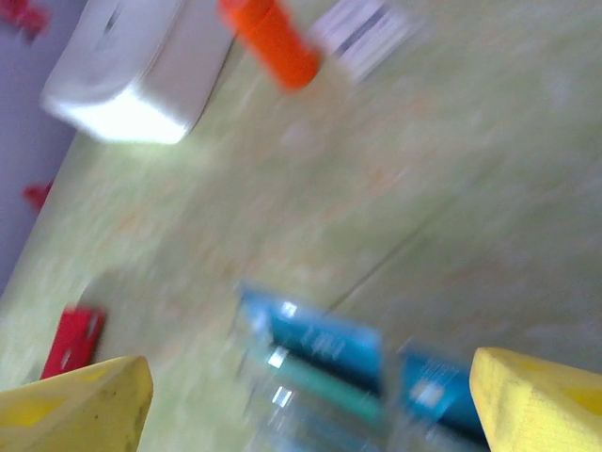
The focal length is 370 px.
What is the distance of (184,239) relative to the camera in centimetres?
40.7

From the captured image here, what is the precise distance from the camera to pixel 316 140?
36.2 cm

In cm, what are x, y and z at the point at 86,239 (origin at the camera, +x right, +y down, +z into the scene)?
(-30.5, 1.8, 51.0)

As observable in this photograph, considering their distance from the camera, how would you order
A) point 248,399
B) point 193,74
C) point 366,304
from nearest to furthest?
point 366,304, point 248,399, point 193,74

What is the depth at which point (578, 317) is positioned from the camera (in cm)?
21.4

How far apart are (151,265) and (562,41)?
439 millimetres

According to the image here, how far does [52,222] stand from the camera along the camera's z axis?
57.5cm

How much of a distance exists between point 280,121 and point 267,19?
101 mm

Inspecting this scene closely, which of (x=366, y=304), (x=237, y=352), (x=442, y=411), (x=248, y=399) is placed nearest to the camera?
(x=442, y=411)

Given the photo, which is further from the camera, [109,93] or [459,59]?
[109,93]

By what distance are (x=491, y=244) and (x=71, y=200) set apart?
588 millimetres

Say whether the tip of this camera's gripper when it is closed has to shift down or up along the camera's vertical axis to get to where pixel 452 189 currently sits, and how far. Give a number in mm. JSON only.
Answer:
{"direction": "up", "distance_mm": 65}

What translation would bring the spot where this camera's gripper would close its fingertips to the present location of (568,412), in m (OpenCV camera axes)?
(0.043, -0.005, -0.032)

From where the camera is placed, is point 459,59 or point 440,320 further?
point 459,59

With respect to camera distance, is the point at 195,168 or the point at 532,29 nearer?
the point at 532,29

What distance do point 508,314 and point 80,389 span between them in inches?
9.40

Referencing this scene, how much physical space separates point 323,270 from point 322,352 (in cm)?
12.1

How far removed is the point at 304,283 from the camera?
1.029 feet

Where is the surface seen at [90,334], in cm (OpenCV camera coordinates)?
(-24.2, 12.3, 41.3)

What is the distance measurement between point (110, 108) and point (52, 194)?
0.276 m

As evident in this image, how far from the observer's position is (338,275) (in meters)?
0.301

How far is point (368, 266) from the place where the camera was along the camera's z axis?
0.955ft

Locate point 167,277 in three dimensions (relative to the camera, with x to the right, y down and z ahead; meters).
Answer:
(-0.149, 0.055, 0.400)

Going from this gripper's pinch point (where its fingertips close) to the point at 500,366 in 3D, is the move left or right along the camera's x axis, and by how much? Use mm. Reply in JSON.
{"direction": "right", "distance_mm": 42}

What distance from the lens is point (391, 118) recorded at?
0.328 meters

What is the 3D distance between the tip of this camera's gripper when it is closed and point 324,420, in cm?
20.2

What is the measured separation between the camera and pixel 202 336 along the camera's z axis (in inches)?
13.70
